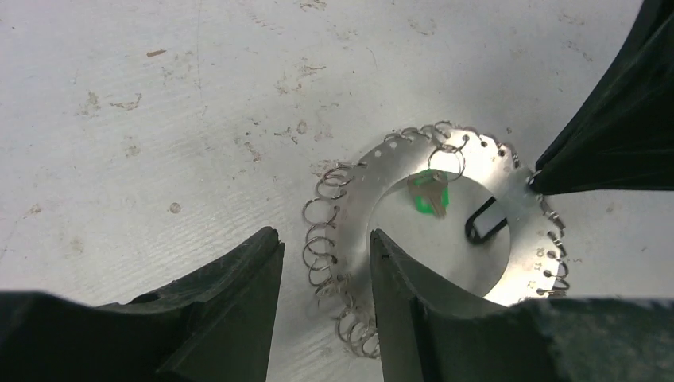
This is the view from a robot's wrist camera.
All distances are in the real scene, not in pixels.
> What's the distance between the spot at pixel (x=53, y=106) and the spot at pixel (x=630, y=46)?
317 mm.
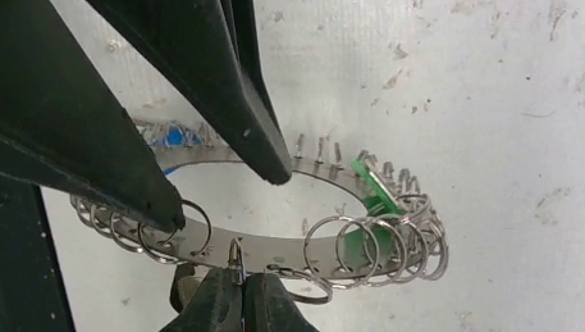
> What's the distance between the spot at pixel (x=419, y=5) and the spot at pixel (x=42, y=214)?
249 mm.
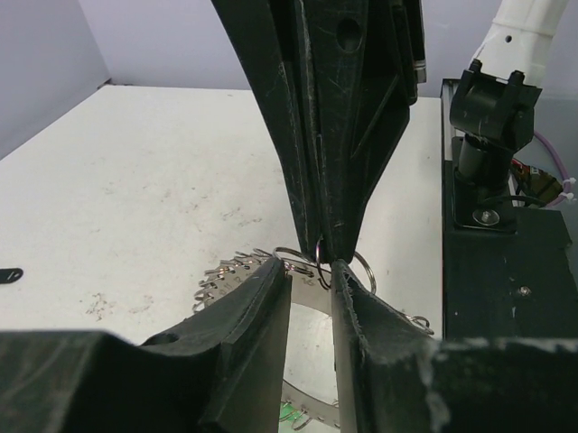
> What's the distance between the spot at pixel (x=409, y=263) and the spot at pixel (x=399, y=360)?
406 mm.
